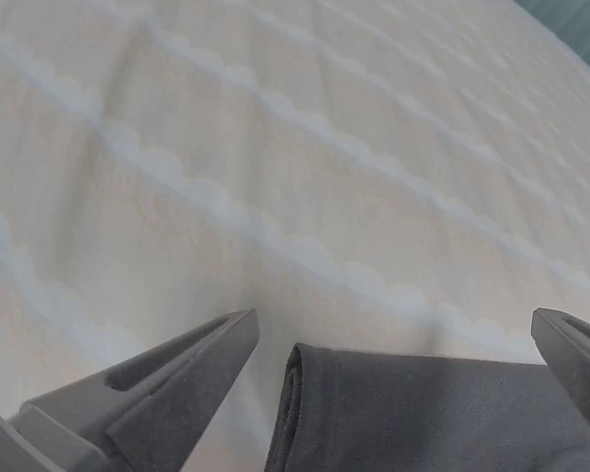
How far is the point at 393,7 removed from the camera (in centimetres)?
28.9

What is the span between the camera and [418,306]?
15.1 centimetres

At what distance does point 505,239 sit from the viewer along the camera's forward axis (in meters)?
0.183

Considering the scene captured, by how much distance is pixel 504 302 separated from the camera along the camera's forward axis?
6.39 inches

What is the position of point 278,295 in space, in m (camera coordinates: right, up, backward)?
(-0.008, -0.027, -0.140)

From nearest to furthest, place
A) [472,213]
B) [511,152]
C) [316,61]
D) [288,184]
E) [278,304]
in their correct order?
1. [278,304]
2. [288,184]
3. [472,213]
4. [316,61]
5. [511,152]

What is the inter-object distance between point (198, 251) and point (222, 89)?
0.102 meters

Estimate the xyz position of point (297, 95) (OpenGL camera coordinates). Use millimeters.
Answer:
(-2, 93, -189)

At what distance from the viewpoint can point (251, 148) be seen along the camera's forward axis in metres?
0.165

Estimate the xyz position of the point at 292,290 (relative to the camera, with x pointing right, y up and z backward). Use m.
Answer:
(-0.001, -0.025, -0.143)

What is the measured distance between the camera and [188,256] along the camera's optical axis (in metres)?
0.137

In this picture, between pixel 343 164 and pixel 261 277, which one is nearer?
pixel 261 277

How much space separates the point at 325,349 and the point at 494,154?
222 mm

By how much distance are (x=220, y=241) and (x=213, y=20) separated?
174mm

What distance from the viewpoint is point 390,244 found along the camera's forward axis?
0.162 meters

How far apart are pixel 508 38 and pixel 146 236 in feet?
2.155

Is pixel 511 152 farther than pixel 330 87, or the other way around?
pixel 511 152

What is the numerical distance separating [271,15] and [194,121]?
0.137 m

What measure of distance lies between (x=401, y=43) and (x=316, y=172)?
0.206 m

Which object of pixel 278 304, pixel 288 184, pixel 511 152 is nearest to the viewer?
pixel 278 304

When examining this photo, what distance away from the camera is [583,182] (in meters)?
0.251

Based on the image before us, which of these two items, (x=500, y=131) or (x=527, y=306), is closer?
(x=527, y=306)

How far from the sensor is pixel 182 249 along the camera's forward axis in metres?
0.138
